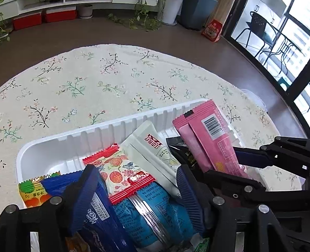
**Could you estimate how far the white tray located at column 99, row 131 is from the camera, in cm?**
18.7 cm

**Could you estimate how far the spot at pixel column 86, row 12 is from the camera, in cm?**
150.0 cm

**Could you estimate how far the light blue packet located at column 155, row 218 is from the camera, in cm?**
13.1 cm

**Could you estimate how far the red-edged fruit-print packet located at column 122, row 173 is from the camera, in cm?**
15.8 cm

**Could you estimate how far the dark blue biscuit packet located at column 110, row 242 is from the camera, in cm?**
10.4 cm

**Could you estimate how far the spot at pixel column 114, row 133 is from the camera, in cm?**
20.0 cm

**depth from camera for the spot at pixel column 65, row 136
Answer in cm.**
16.4 cm

**If you measured from the camera, would the spot at pixel column 164, row 28 or the spot at pixel column 210, row 84 be closer?**
the spot at pixel column 210, row 84

